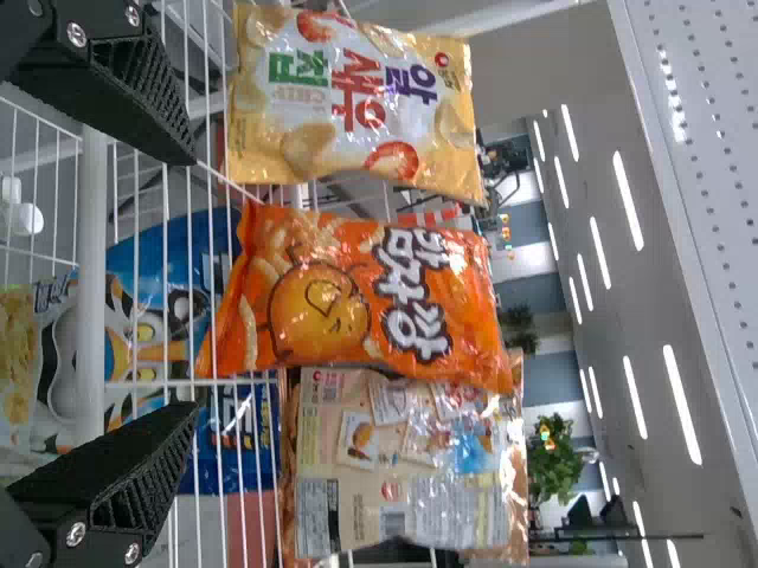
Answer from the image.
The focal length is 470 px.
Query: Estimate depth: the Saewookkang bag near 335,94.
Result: about 40.0 centimeters
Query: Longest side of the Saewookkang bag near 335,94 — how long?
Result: about 22.3 centimeters
